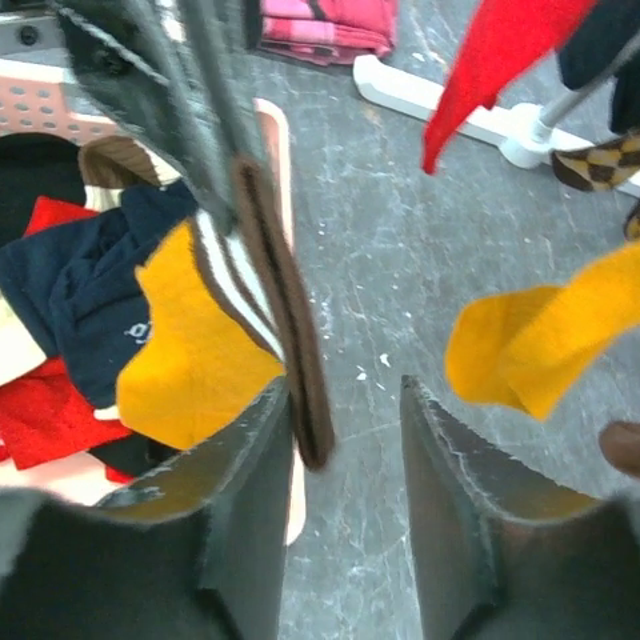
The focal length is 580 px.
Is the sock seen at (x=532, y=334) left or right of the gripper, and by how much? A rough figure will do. right 7 centimeters
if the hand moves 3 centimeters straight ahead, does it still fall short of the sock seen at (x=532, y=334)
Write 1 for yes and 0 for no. 1
